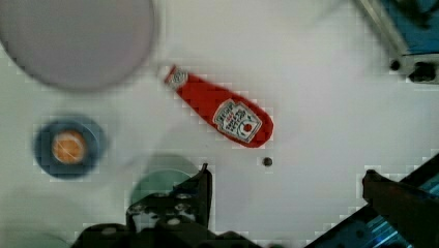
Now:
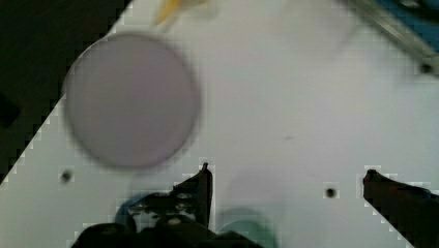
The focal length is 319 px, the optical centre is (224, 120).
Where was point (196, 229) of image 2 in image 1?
on the gripper
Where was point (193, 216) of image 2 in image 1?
on the gripper
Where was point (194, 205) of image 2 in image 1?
on the gripper
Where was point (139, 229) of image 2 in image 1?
on the gripper
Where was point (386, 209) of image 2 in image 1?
on the gripper
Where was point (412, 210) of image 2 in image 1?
on the gripper
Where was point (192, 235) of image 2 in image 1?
on the gripper
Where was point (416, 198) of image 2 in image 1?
on the gripper
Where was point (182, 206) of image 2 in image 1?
on the gripper
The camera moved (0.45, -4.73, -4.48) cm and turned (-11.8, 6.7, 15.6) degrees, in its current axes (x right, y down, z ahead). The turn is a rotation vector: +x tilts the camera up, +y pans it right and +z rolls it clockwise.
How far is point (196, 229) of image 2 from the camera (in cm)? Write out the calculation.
In image 1: it moves with the camera, so can't triangulate
Depth by eye ≈ 9.6 cm
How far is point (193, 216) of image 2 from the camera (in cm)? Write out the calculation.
In image 1: it moves with the camera, so can't triangulate
Depth by eye ≈ 10.8 cm
